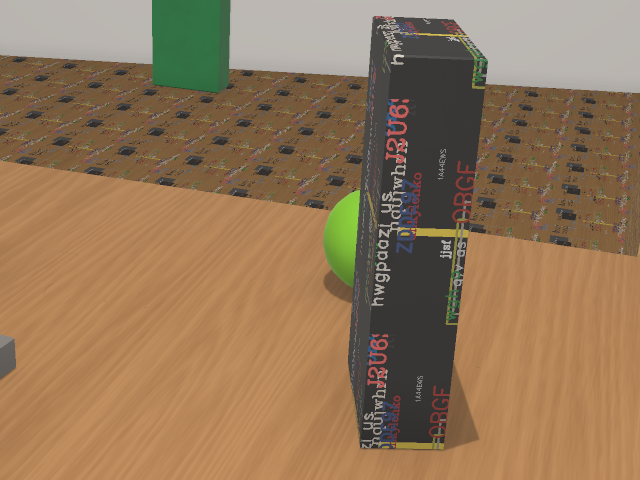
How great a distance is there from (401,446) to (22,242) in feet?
1.017

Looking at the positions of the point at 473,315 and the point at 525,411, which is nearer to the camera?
the point at 525,411

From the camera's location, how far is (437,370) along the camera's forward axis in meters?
0.465

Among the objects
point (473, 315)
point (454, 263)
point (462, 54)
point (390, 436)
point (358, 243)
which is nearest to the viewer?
point (462, 54)

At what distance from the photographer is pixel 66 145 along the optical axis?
2.851 meters

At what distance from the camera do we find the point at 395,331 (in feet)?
1.498

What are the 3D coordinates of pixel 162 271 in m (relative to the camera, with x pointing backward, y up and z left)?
(-0.644, -0.019, 0.095)

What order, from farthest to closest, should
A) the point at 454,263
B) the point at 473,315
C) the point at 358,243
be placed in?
the point at 473,315, the point at 358,243, the point at 454,263

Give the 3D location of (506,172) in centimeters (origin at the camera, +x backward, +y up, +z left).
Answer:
(-284.0, 17.9, -49.6)

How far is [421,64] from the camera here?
1.353ft

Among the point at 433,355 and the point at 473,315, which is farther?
the point at 473,315

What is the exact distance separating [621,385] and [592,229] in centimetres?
200.0

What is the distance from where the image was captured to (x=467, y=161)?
42.9cm

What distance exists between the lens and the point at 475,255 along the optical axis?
0.693m

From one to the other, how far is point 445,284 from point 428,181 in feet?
0.154

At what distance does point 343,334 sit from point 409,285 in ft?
0.453

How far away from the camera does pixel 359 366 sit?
1.616 ft

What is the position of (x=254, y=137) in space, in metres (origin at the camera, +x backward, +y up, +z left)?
(-3.009, 0.289, 0.184)

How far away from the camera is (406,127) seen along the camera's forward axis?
1.384 ft

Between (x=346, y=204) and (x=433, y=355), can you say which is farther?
(x=346, y=204)

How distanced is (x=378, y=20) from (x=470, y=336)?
0.644 ft

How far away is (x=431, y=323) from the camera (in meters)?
0.456

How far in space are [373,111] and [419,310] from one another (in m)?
0.089
